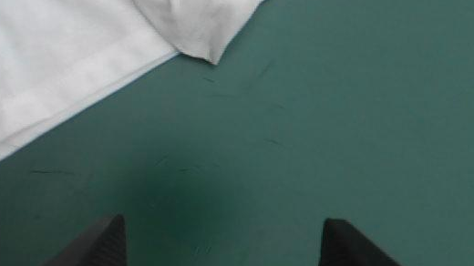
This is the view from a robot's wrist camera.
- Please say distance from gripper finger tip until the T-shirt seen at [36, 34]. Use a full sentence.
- The separation between the fingertips and the T-shirt seen at [36, 34] measures 19.4 cm.
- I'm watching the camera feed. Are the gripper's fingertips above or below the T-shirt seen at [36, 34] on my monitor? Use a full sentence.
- The gripper's fingertips appear below the T-shirt seen at [36, 34] in the 2D image.
